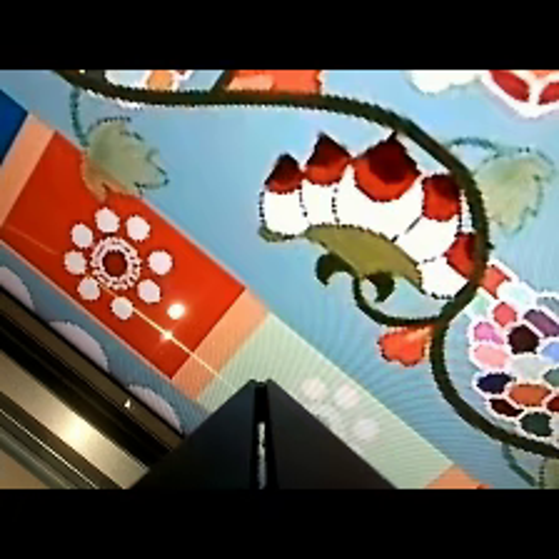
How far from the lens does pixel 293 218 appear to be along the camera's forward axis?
0.305 meters

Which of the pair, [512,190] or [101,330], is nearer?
[512,190]

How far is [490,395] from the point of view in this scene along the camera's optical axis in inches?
12.29

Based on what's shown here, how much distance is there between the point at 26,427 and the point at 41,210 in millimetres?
148

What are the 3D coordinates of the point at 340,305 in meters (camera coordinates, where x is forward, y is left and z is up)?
(0.315, -0.054, 0.003)

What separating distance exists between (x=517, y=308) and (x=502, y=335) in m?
0.017

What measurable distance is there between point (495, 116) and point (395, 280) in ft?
0.297

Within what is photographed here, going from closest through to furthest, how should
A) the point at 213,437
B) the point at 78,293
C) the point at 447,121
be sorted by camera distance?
the point at 213,437 < the point at 447,121 < the point at 78,293

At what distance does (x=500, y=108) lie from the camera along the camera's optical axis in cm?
26.3

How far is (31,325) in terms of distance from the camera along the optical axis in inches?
14.39

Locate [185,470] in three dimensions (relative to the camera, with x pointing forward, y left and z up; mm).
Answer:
(128, 13, -36)

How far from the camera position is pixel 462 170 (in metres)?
0.276

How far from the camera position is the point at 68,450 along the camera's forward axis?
385mm

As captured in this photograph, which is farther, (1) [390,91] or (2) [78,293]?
(2) [78,293]

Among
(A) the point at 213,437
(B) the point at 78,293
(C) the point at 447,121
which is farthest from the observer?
(B) the point at 78,293

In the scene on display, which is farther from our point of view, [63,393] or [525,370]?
[63,393]

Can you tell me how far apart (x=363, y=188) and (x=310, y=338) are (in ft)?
0.291

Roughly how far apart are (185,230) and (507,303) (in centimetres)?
17.5

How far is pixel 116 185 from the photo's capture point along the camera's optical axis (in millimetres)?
322

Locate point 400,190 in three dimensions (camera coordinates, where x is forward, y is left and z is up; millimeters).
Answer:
(286, -79, 60)

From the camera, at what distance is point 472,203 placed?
28.0 centimetres

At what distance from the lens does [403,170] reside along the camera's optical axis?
0.928ft

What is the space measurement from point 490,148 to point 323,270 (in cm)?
10.0
